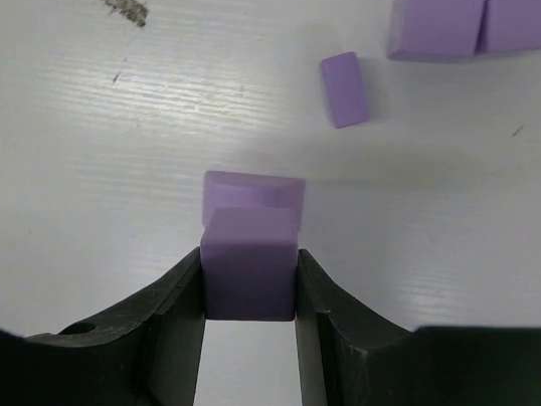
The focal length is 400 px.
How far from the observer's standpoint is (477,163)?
200 millimetres

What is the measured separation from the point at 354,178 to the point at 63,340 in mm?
167

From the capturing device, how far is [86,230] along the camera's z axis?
22.3 centimetres

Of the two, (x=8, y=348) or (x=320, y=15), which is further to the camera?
(x=320, y=15)

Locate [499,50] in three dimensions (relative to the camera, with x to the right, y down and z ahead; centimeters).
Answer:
(9.3, -6.2, 16.0)

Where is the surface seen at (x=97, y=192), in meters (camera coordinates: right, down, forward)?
(-0.096, -0.006, 0.217)

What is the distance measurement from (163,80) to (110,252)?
4.01 inches

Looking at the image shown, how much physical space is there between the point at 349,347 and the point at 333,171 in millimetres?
153

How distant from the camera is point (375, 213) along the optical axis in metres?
0.210

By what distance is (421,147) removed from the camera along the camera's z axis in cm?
20.0

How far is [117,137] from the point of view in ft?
0.685

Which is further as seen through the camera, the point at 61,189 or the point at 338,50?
the point at 61,189

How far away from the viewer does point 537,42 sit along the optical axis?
0.158 m

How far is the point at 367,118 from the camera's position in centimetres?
17.0

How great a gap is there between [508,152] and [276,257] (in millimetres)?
146

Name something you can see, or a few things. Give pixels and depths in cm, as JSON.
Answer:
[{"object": "white desk", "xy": [57, 149], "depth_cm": 21.3}]

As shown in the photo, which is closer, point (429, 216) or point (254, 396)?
point (429, 216)

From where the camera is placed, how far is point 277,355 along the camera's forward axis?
23.5 cm
